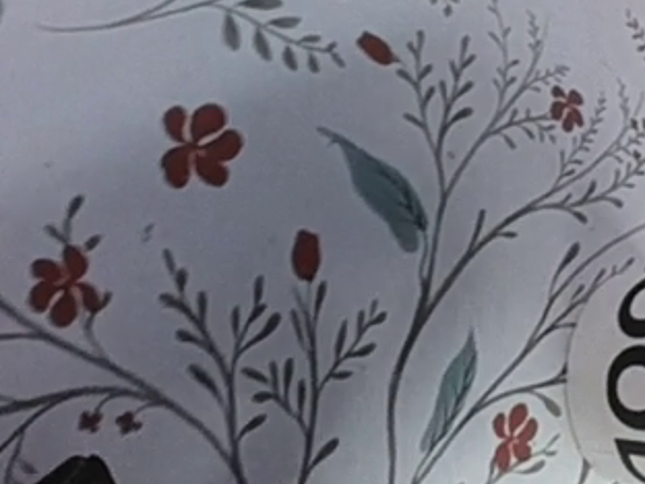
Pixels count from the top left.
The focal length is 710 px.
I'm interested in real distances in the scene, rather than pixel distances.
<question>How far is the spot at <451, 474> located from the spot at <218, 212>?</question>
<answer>7.5cm</answer>
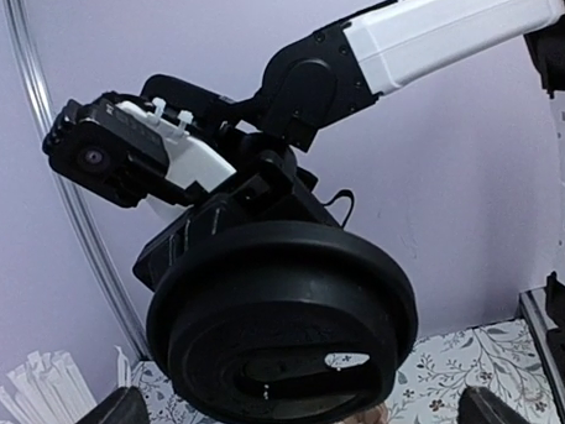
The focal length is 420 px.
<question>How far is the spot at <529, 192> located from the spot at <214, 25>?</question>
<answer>53.0cm</answer>
